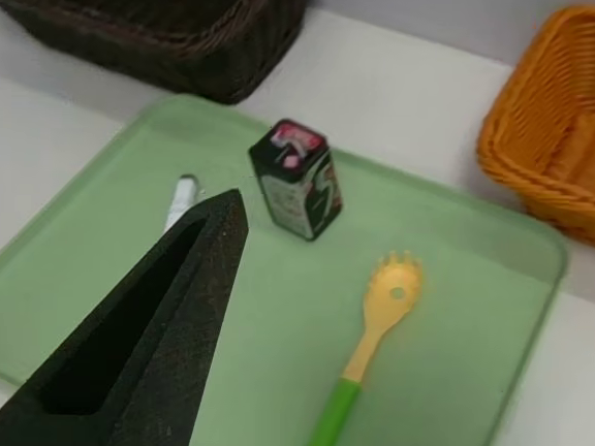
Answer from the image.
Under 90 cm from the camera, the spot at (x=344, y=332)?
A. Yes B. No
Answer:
A
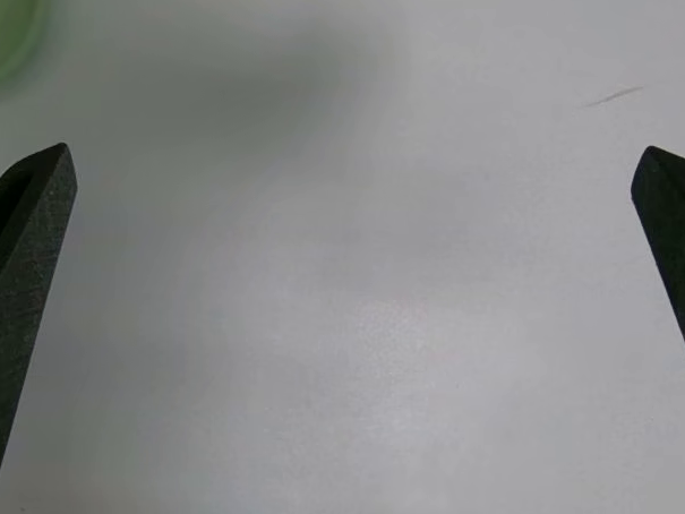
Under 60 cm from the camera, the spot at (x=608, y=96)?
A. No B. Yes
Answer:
B
